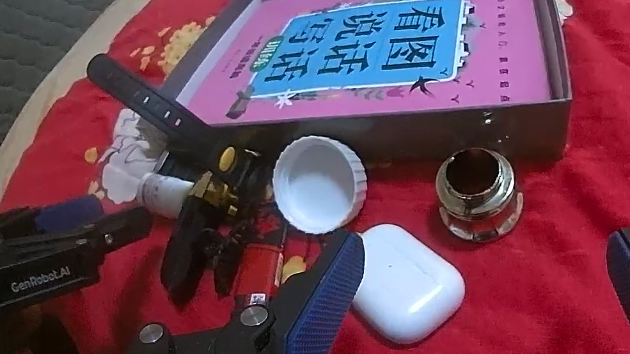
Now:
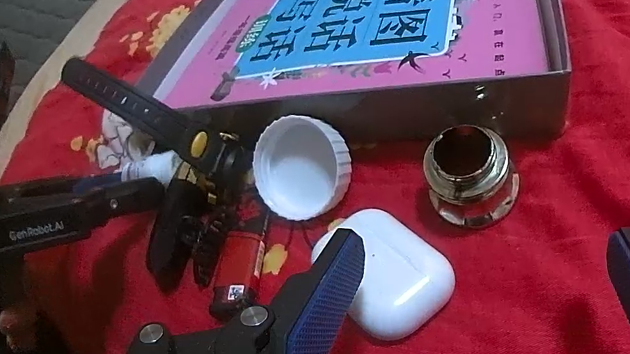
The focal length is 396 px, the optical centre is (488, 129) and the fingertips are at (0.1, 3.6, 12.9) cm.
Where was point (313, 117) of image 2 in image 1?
[331, 138]
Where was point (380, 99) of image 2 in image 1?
[393, 122]
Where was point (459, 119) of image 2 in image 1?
[468, 142]
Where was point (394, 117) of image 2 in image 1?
[406, 139]
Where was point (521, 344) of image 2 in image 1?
[527, 347]
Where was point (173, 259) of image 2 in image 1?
[190, 269]
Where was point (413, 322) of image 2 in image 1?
[426, 327]
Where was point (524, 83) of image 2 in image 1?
[528, 109]
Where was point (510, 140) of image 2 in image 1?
[515, 161]
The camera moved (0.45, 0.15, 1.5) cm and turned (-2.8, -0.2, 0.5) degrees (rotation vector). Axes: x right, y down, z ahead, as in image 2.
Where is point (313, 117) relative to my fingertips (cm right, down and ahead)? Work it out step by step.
Same point in image 1: (331, 138)
Lens distortion: too large to triangulate
Estimated depth ≈ 18.3 cm
Right of the camera ≈ -8.7 cm
Down from the camera ≈ -0.6 cm
From the fingertips = (right, down, depth) - fingertips = (-8.7, -0.6, 18.3) - (0.1, 3.6, 12.9) = (-8.8, -4.2, 5.4) cm
Between the fingers? no
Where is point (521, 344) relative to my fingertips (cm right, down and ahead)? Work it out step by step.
Same point in image 1: (527, 347)
Lens distortion: too large to triangulate
Estimated depth ≈ 12.8 cm
Right of the camera ≈ 1.2 cm
Down from the camera ≈ 7.8 cm
From the fingertips = (right, down, depth) - fingertips = (1.2, 7.8, 12.8) - (0.1, 3.6, 12.9) = (1.1, 4.2, -0.1) cm
Between the fingers? no
